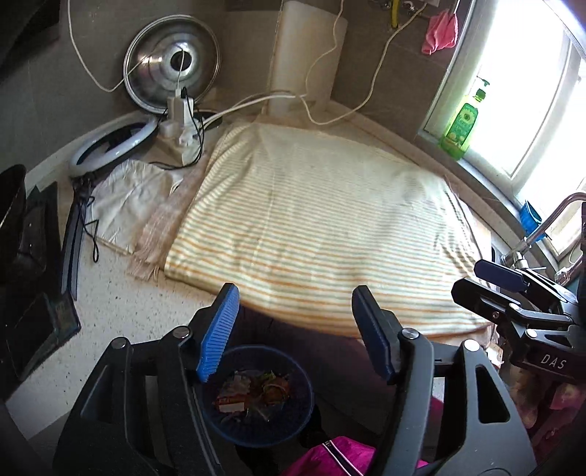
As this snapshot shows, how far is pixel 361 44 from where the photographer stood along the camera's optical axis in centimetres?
50.3

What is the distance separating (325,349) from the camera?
16.34 inches

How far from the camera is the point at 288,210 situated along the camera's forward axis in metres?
0.354

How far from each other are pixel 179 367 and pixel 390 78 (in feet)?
2.517

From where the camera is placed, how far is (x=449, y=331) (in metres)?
0.245

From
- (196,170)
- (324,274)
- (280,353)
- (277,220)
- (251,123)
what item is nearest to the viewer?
(324,274)

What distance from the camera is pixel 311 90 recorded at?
1.973 feet

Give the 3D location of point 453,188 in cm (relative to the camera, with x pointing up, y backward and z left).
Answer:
(12.8, -54.1, -47.2)

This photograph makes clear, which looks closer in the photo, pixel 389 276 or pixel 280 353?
pixel 389 276

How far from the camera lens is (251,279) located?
0.272 m

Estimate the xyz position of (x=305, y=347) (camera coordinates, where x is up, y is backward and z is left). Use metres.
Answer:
(-0.271, -0.482, -0.028)

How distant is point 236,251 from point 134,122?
1.559 feet

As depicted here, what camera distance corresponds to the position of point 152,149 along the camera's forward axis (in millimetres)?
417

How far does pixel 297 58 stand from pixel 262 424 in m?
1.022

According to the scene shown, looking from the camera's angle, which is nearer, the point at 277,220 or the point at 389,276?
the point at 389,276

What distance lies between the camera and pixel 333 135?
1.784 feet

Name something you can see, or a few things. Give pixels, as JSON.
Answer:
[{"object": "tap", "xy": [549, 223]}]

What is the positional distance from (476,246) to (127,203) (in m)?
0.707
